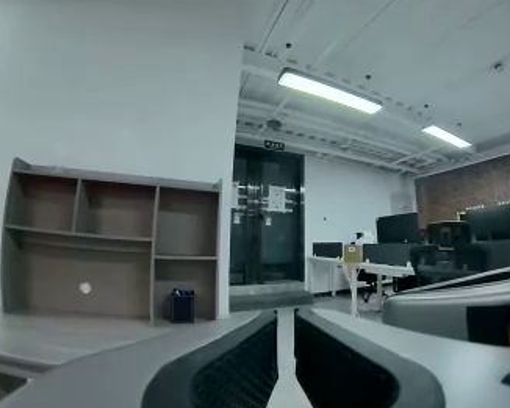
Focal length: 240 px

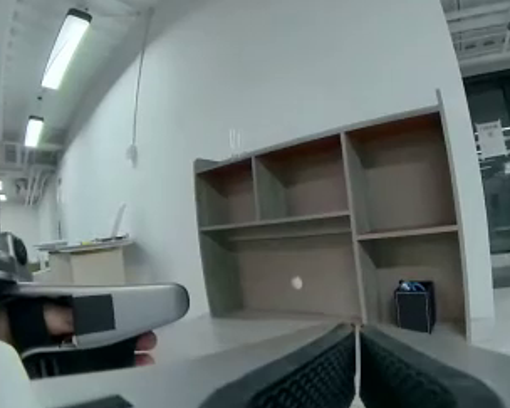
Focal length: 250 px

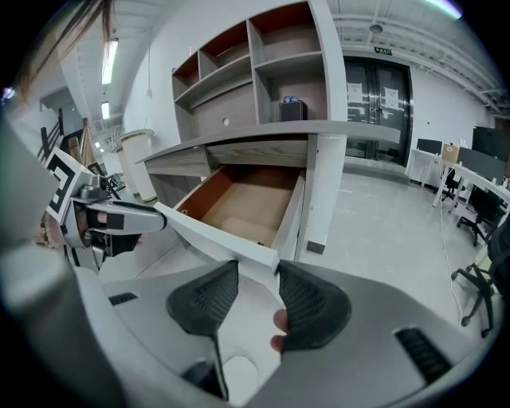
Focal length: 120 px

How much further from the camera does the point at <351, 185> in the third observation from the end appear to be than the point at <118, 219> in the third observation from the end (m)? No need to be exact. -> 3.5 meters
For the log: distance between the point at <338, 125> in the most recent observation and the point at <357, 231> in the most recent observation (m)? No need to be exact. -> 1.1 meters
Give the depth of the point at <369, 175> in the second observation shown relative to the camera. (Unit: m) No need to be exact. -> 0.7 meters
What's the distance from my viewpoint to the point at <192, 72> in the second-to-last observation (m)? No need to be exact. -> 1.3 meters
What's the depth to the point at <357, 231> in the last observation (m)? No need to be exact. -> 0.8 meters
